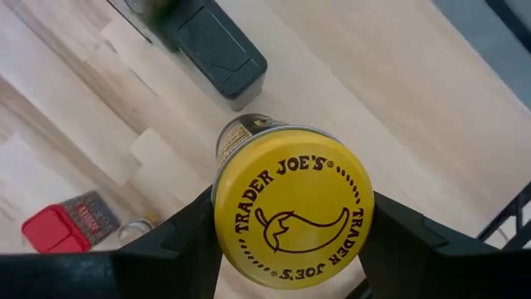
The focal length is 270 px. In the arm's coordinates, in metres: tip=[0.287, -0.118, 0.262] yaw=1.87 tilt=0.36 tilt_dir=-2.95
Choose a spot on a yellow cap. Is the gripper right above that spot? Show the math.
Yellow cap: pixel (294, 198)
Where the gripper would land: (289, 196)
Gap right in the picture ≈ -0.003 m
Gap up in the picture ≈ 0.005 m
Picture right, in the arm's axes = (cos(yaw), sin(yaw)) = (cos(1.87), sin(1.87)) = (-0.295, 0.956)
Picture up, in the arm's axes = (-sin(yaw), cos(yaw)) = (-0.956, -0.295)
Move = gap right × picture right + gap up × picture up = -0.003 × (-0.295, 0.956) + 0.005 × (-0.956, -0.295) = (-0.004, -0.004) m
Target = tip + move = (0.287, -0.118) + (-0.004, -0.004) = (0.283, -0.122) m
Distance to move = √((-0.004)² + (-0.004)²) = 0.006 m
Lined up (within 0.02 m)? 0.006 < 0.02, so yes
